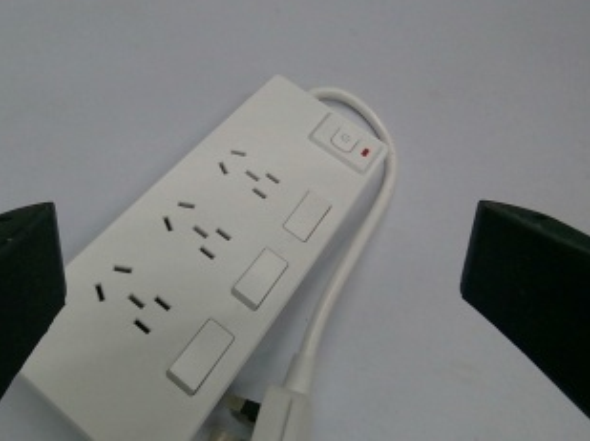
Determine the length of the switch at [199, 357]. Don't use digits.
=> three centimetres
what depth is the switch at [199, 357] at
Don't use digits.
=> seventeen centimetres
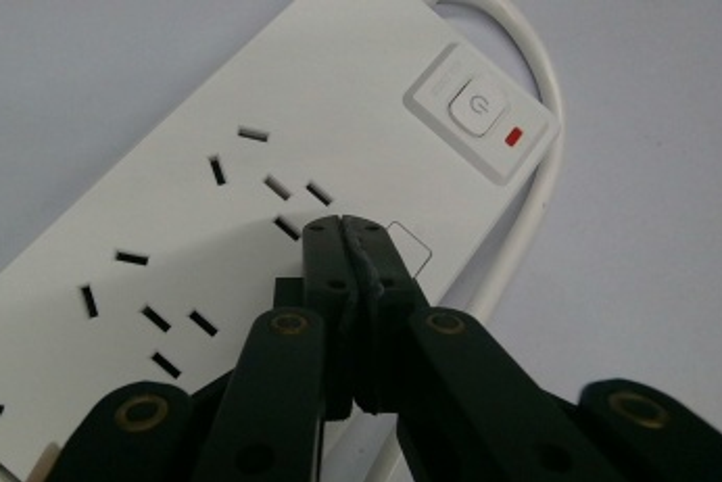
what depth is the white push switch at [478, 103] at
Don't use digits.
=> thirteen centimetres
